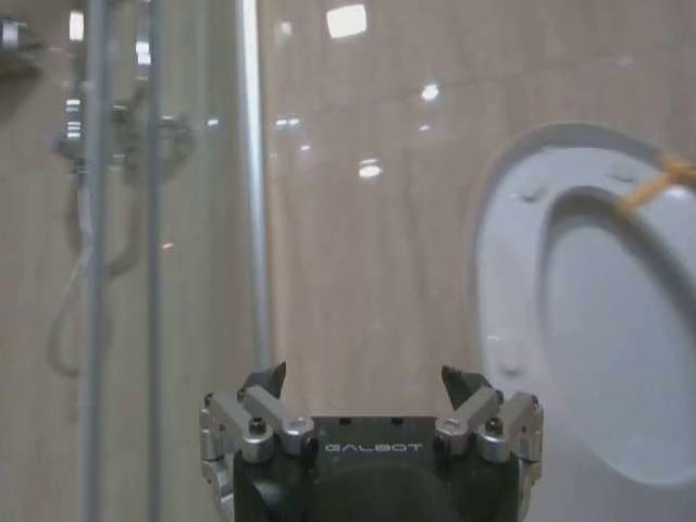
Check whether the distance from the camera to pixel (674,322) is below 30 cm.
no

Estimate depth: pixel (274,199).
Around 85.6 cm.

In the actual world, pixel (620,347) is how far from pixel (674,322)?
7.7 cm or so.

